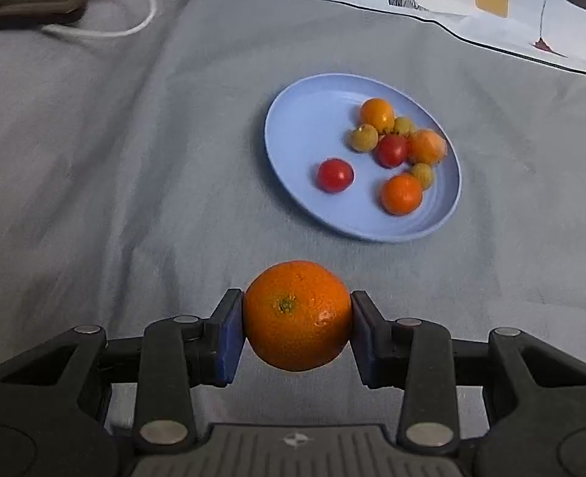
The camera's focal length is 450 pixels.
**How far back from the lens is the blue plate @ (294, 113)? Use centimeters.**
~42.3 centimeters.

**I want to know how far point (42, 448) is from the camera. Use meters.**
~0.055 meters.

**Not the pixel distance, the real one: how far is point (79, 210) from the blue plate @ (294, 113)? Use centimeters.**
~22.8 centimeters.

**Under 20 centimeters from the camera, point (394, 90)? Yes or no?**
No.

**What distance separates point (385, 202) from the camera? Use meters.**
~0.395 meters.

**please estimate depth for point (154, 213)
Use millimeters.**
~352 millimeters.

